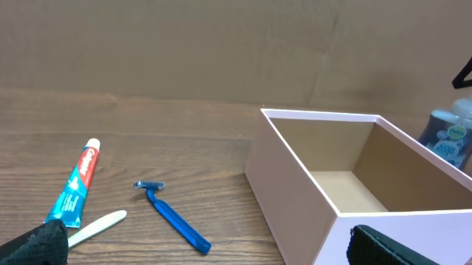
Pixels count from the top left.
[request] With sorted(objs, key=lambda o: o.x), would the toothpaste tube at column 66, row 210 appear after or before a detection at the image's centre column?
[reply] Before
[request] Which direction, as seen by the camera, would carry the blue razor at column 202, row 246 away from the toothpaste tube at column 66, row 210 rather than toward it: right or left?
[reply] Right
